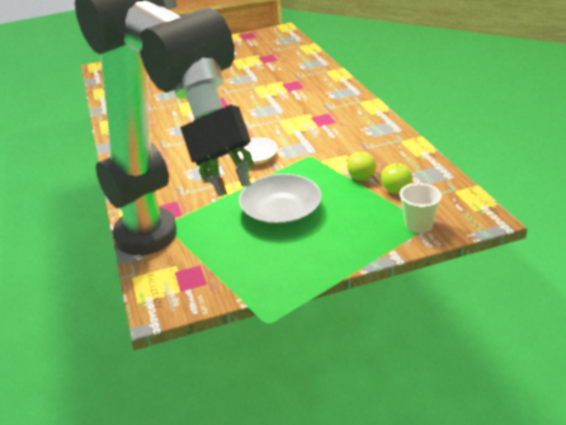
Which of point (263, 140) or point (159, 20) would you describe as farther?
point (263, 140)

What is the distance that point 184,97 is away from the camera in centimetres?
102.1

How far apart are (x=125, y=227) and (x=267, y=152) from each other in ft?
1.49

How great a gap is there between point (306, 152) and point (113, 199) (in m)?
0.57

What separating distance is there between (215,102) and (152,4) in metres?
0.20

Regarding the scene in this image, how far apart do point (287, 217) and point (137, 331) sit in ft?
1.41

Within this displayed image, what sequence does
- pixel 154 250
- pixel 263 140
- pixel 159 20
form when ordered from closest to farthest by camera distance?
pixel 159 20 < pixel 154 250 < pixel 263 140

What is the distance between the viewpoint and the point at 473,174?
2830mm

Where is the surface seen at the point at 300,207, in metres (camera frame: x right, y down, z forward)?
(0.038, -0.013, 1.474)

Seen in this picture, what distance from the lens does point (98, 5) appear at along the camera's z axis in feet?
3.15

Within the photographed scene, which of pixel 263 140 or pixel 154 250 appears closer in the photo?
pixel 154 250

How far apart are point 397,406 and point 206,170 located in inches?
46.96

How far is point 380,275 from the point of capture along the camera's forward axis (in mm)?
1309

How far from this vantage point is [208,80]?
0.98 meters

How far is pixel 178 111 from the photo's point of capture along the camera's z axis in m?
1.92

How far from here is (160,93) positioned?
203.0 centimetres

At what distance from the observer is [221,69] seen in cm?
102.6

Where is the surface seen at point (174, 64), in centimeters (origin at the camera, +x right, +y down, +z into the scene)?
(-16.6, -22.7, 94.4)

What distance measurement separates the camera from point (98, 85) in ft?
6.94

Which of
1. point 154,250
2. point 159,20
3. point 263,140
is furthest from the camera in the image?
point 263,140

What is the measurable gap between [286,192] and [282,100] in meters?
0.50

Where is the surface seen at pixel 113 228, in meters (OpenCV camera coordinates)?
(-0.378, 0.037, 1.400)

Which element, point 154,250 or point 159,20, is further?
point 154,250
